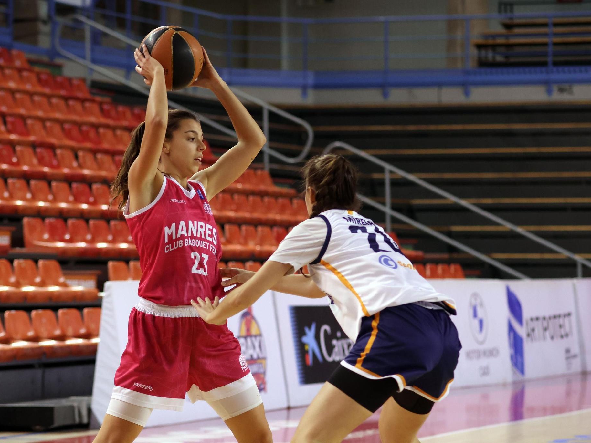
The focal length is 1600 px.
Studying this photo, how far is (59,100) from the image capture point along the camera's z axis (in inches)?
842

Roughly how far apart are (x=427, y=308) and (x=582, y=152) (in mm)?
20907

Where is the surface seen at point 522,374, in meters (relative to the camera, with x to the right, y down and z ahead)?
(2.55, 1.71, 17.98)

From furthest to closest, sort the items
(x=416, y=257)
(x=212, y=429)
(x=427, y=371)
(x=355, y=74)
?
(x=355, y=74), (x=416, y=257), (x=212, y=429), (x=427, y=371)

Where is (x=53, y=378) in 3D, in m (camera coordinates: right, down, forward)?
(-1.91, 1.24, 12.65)

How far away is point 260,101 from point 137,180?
18.0 m

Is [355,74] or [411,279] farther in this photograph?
[355,74]

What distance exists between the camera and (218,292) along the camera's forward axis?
5.84 meters

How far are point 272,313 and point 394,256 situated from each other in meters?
7.88

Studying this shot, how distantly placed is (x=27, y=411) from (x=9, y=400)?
1115 mm

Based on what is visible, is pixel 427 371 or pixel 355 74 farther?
pixel 355 74

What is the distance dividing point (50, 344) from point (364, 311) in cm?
739

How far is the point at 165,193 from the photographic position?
18.5 feet

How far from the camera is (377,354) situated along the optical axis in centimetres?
519

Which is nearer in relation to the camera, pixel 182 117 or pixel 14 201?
pixel 182 117

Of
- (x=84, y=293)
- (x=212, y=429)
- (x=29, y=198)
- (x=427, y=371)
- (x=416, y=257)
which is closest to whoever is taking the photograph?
(x=427, y=371)

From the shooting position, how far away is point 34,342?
1260 centimetres

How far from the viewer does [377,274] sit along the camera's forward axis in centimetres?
537

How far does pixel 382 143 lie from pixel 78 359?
15.4m

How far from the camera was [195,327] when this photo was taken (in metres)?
5.61

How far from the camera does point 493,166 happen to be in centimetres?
2647

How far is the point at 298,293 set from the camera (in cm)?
610

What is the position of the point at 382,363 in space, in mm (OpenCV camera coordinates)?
(281, 458, 5182)
